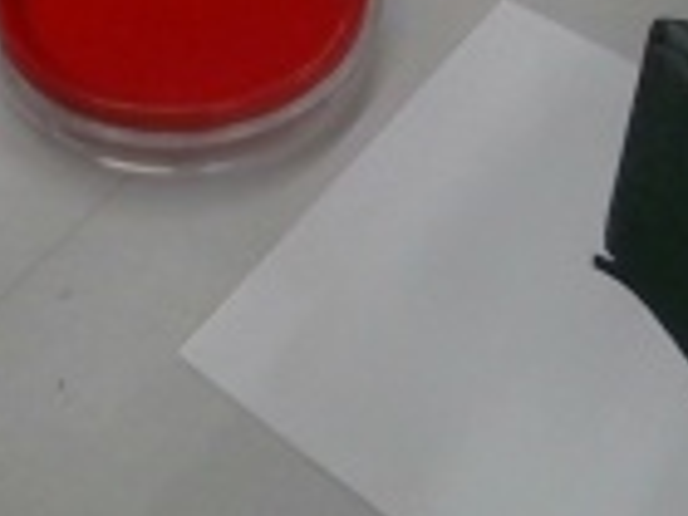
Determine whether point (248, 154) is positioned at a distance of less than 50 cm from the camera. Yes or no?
yes
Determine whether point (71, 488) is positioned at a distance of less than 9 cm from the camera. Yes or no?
no
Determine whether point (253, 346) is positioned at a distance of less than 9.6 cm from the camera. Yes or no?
no
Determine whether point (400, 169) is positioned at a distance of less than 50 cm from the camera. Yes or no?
yes
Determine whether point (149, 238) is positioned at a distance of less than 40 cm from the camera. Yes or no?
yes
